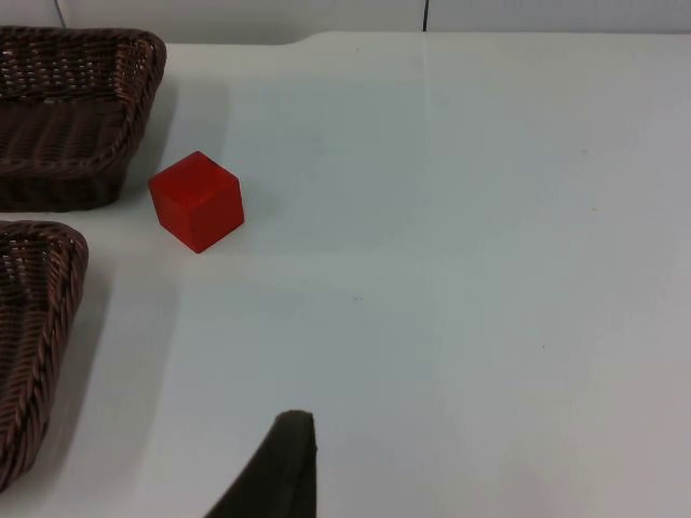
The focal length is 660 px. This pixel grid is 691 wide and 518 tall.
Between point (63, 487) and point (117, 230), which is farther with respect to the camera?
point (117, 230)

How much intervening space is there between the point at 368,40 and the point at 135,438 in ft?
1.618

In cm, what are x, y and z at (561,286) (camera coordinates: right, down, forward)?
(16.3, 0.7, 49.5)

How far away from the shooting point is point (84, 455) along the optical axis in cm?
40.9

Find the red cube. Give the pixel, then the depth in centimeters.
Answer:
(195, 200), 48.9 centimeters

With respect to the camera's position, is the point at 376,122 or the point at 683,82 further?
the point at 683,82

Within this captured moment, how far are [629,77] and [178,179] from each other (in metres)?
0.466

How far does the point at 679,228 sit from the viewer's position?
0.535 m

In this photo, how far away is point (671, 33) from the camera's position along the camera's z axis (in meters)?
0.724

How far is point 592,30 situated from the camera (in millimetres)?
725

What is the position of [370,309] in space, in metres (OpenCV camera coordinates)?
(0.020, 0.023, 0.481)

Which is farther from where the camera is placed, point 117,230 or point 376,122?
point 376,122

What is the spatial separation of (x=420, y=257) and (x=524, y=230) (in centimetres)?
9.0

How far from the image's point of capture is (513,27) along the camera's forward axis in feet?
2.367

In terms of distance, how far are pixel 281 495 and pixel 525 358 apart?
1.291ft

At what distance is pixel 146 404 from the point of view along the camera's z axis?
1.415 ft

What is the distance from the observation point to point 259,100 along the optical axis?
646 millimetres

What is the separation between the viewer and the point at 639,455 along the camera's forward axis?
16.07 inches
